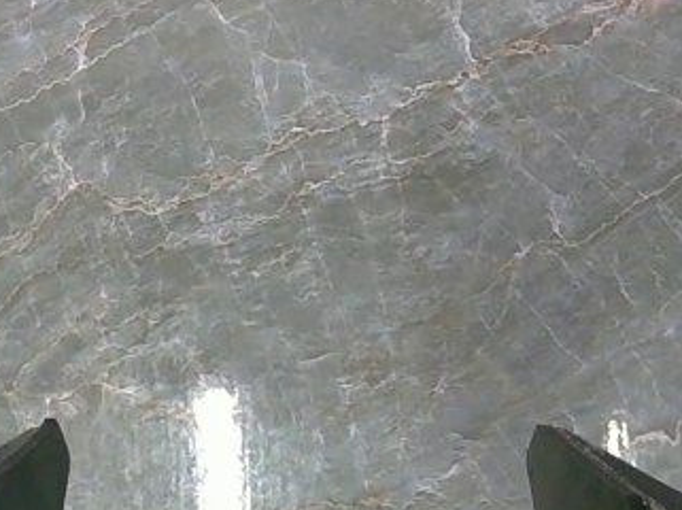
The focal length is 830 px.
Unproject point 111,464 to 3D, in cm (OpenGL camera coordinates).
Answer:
(-8.1, -7.4, -28.4)

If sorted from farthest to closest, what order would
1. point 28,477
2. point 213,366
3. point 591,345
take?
point 213,366 > point 591,345 > point 28,477

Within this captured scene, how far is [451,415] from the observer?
0.26 m

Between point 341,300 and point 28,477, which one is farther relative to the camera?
point 341,300

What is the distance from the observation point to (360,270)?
0.901 ft

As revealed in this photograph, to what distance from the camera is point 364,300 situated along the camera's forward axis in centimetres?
27.3

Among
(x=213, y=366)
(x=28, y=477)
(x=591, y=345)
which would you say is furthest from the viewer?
(x=213, y=366)

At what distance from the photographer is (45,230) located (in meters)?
0.30

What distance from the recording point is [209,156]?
29.0 cm

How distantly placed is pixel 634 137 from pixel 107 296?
182mm

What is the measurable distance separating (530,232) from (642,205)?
34 mm

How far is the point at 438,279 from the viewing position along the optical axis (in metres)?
0.27

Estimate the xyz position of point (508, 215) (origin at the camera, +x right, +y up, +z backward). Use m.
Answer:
(0.053, 0.012, -0.267)

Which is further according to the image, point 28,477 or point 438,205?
point 438,205

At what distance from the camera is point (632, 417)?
253 mm

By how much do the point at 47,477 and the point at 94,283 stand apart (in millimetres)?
166

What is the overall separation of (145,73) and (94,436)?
0.426 feet

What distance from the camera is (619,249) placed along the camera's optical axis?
10.21 inches

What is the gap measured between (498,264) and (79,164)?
15.2 cm

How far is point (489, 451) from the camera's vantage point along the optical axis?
0.853ft

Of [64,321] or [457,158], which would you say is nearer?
[457,158]

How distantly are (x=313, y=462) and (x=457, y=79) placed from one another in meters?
0.13

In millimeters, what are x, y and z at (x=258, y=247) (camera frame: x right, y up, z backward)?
(-28, 2, -283)
